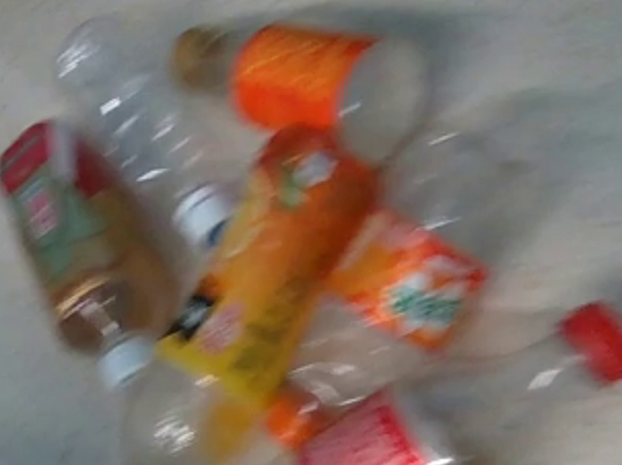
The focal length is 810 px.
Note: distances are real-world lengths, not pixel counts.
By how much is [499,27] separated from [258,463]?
0.246m

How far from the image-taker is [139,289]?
0.415 metres

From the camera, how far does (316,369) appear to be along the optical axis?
34.5cm

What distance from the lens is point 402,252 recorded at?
1.087 ft

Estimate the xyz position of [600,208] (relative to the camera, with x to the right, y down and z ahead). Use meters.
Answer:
(0.121, -0.009, 0.365)

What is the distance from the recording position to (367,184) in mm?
382

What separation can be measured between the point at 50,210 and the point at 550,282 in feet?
0.846

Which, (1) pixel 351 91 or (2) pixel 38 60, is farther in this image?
(2) pixel 38 60

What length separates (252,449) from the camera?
1.210 ft

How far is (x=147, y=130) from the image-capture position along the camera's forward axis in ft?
1.442

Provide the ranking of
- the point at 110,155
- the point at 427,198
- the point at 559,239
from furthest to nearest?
the point at 110,155, the point at 559,239, the point at 427,198

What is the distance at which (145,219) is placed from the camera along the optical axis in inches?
17.77

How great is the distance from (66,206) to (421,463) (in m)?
0.245

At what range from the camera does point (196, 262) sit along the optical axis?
0.443 meters

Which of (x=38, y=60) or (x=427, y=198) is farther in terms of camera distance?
(x=38, y=60)

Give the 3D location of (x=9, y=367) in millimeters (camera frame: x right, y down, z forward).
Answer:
(-194, 86, 494)

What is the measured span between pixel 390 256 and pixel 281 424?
90 mm

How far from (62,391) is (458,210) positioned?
26.5cm

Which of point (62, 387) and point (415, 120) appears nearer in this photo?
point (415, 120)

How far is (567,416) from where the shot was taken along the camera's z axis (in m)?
0.332

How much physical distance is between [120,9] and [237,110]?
21.5 cm

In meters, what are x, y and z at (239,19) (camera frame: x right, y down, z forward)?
(-0.047, -0.134, 0.528)

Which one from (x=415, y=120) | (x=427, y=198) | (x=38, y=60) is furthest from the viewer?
(x=38, y=60)
